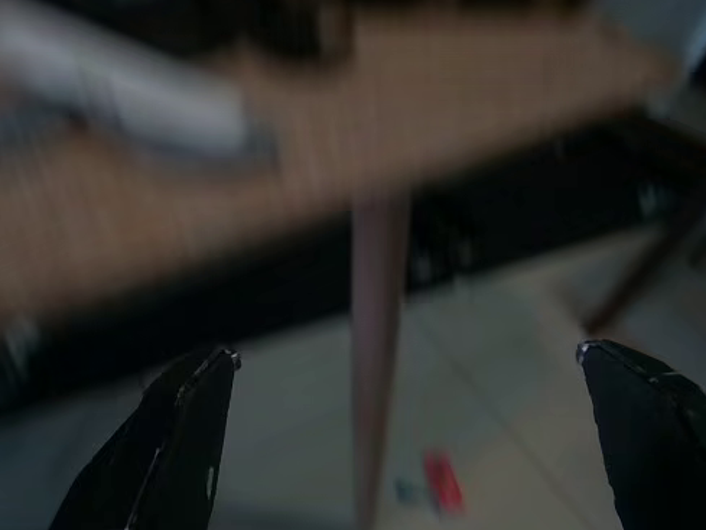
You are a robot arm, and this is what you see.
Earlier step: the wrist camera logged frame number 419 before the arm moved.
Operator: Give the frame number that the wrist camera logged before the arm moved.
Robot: Frame 419
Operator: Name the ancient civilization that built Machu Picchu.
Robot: The Inca civilization built Machu Picchu.
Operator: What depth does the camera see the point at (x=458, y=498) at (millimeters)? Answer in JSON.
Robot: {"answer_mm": 934}
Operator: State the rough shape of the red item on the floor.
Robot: Roughly rectangular
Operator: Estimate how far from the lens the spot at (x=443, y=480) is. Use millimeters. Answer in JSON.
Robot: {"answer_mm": 949}
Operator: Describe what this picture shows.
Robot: A dim, blurry view between two dark gripper fingers shows a brown wooden-looking surface with a pale elongated object on it, above a light floor where a small red item lies.
